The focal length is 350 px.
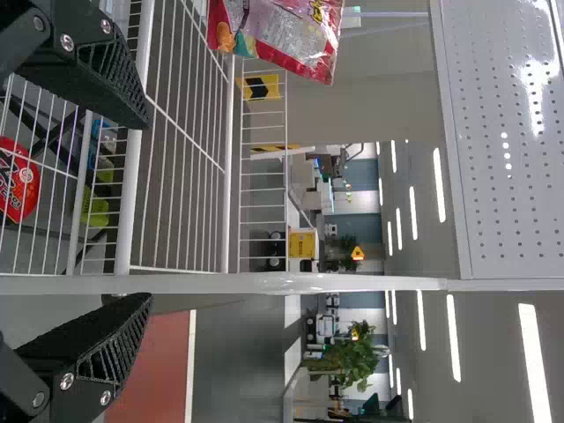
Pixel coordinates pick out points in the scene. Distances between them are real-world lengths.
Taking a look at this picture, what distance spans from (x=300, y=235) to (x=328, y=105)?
3.165 meters

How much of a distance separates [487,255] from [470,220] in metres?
0.052

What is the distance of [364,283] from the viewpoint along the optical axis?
0.325 meters

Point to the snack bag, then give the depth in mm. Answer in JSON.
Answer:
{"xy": [291, 36], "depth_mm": 528}

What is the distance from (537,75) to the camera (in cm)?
52.3

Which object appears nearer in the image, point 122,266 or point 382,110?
point 122,266

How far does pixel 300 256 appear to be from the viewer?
15.936 ft

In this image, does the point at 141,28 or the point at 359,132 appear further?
the point at 359,132

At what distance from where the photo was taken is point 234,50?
0.548m

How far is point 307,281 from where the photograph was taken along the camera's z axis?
270 mm

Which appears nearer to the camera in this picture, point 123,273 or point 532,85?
point 123,273

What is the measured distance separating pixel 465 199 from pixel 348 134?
6.037ft

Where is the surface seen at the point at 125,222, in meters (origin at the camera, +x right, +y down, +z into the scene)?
(-0.137, 0.011, 0.296)

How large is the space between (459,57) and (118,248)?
55.9 cm

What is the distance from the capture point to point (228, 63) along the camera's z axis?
24.34 inches

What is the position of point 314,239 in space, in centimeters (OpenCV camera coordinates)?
(39.4, 41.9, 488.4)

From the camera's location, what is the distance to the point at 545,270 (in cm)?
46.6

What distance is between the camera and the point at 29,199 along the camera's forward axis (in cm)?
57.4
